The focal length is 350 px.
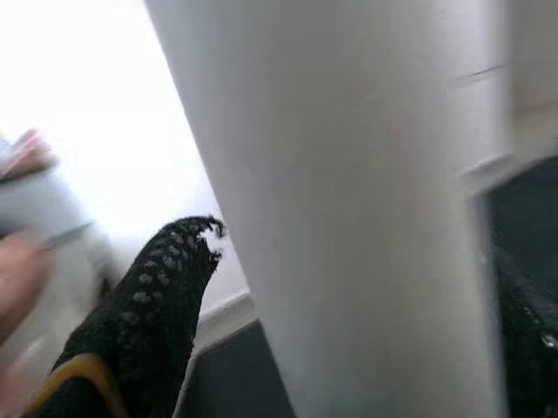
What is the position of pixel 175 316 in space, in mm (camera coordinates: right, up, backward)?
(-19, -21, -66)

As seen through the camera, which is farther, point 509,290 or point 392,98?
point 509,290

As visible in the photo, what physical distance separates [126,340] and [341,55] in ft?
0.171

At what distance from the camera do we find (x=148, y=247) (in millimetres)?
76

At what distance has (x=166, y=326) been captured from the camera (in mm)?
63

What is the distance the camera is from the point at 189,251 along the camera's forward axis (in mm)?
74

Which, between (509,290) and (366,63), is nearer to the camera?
(366,63)

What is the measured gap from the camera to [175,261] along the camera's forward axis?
0.071 m

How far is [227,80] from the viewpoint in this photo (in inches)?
1.61

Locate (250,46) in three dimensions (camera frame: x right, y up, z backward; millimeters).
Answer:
(-3, 17, -38)

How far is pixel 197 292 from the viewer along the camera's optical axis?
0.075 metres

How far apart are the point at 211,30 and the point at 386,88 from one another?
0.020 m

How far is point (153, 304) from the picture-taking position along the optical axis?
2.39 inches

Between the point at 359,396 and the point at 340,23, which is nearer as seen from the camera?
the point at 340,23

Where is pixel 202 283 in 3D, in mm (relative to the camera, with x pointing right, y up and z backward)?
(-17, -18, -78)

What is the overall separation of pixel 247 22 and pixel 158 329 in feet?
0.164

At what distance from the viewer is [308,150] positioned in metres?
0.041

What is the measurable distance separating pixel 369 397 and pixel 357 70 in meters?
0.050

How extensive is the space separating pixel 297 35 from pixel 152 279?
50 mm

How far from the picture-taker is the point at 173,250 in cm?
7.2
